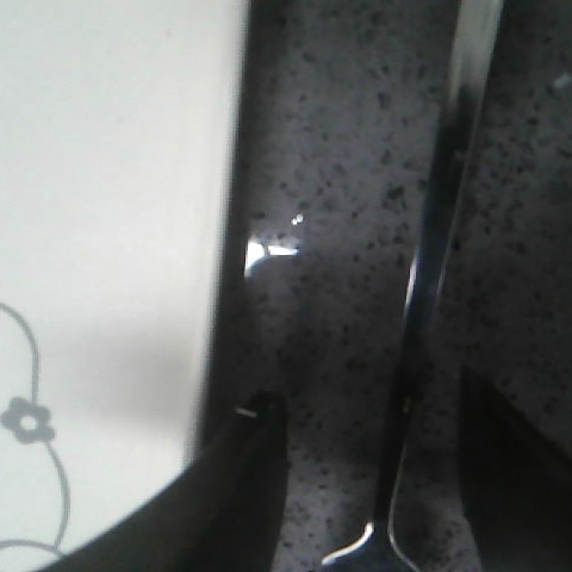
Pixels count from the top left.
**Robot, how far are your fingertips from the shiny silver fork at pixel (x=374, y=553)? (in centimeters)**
About 4.7 cm.

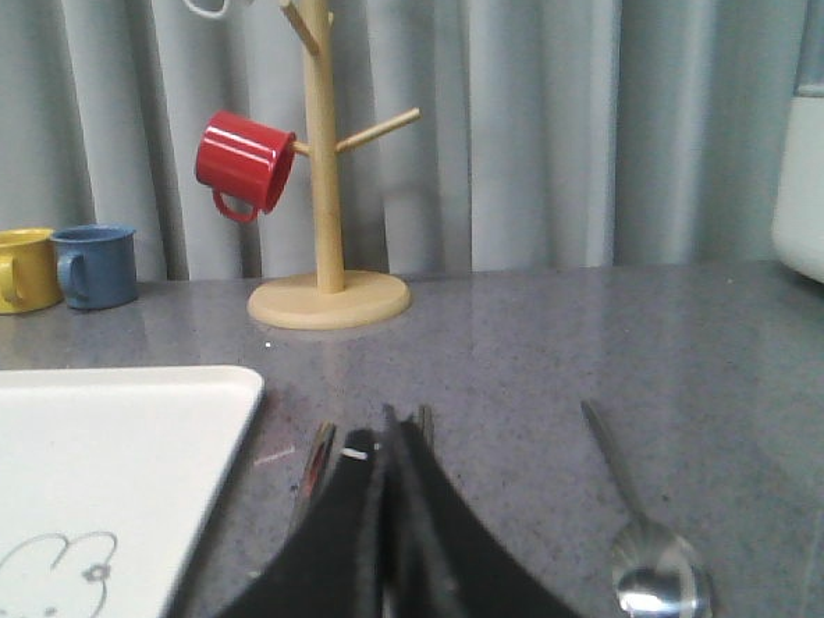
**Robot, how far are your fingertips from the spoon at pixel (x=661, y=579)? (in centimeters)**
About 20.5 cm.

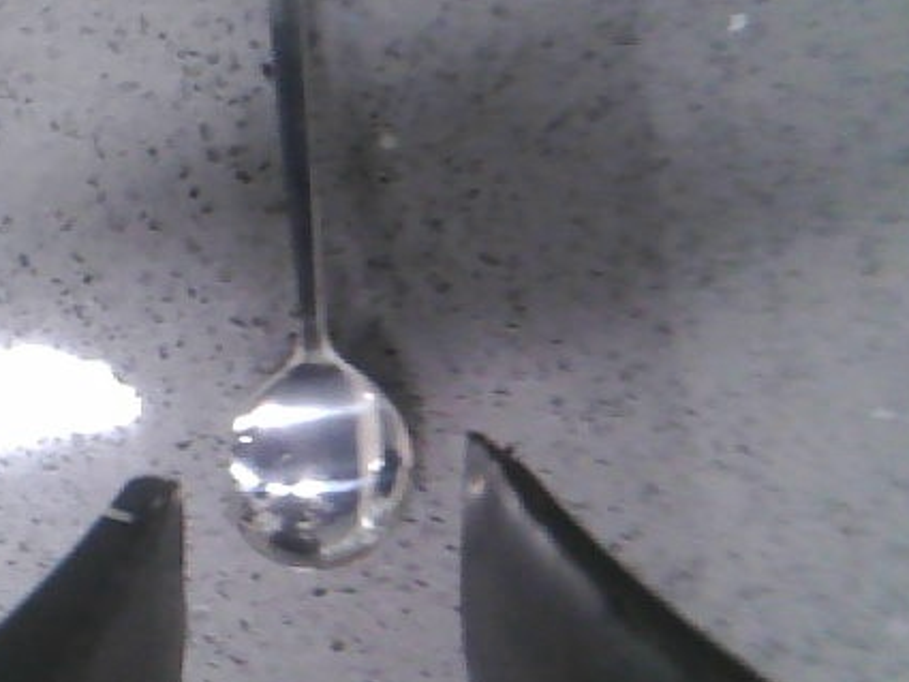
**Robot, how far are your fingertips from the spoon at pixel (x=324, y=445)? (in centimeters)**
About 9.5 cm.

